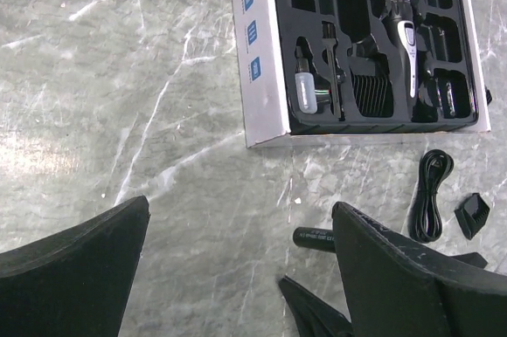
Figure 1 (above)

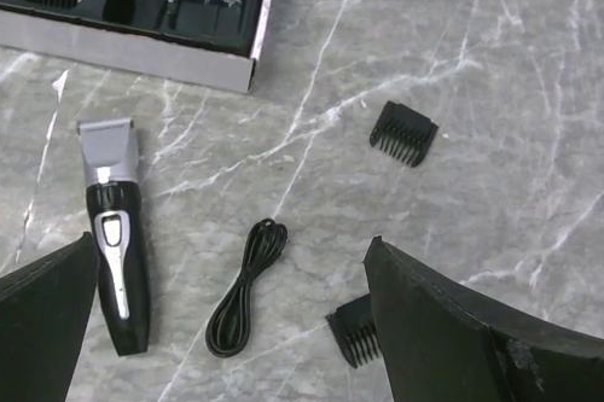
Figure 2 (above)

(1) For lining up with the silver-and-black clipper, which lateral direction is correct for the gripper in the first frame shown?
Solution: right
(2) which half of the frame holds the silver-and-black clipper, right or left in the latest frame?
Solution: left
